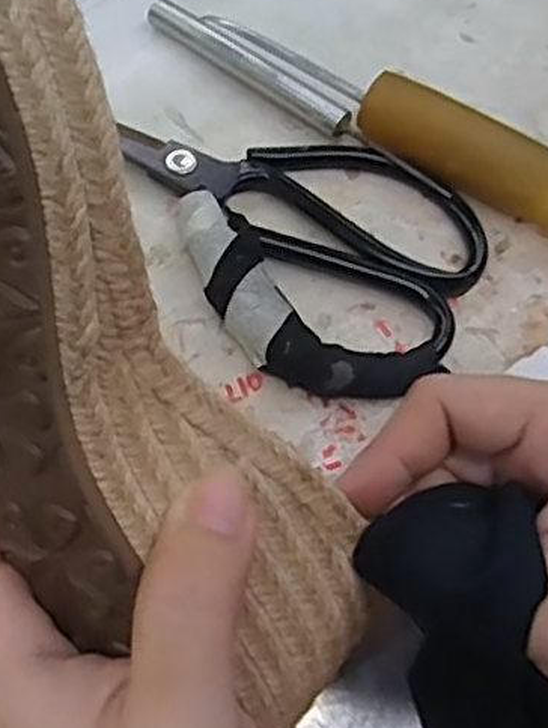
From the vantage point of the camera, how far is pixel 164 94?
34.4cm

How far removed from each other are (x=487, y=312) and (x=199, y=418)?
15.8cm

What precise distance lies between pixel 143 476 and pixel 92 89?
3.21 inches

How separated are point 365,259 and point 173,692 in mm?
189

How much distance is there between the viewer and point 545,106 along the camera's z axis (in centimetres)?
36.2

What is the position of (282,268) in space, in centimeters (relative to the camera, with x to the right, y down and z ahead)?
(0.3, -3.6, 31.2)

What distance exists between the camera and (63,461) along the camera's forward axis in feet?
0.539

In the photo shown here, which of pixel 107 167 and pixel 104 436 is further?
pixel 104 436

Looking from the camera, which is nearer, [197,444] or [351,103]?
[197,444]

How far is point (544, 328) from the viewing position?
31.7 cm

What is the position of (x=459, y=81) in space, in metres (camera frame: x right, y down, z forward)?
(0.080, -0.123, 0.361)

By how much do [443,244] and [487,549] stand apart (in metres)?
0.153

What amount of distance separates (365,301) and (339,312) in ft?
0.035

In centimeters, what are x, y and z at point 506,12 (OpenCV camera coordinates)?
(10.8, -16.3, 38.3)

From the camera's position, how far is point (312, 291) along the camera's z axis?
1.020 ft

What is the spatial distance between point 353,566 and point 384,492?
20 millimetres

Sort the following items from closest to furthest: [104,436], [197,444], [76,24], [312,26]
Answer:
[76,24] → [104,436] → [197,444] → [312,26]

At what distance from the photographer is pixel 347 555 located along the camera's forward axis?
223 millimetres

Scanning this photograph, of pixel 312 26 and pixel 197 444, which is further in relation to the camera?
pixel 312 26

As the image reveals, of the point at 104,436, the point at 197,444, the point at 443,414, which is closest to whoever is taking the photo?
the point at 104,436

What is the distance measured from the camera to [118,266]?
0.511 ft

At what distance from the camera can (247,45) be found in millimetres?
339

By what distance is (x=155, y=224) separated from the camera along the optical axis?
31.7 centimetres
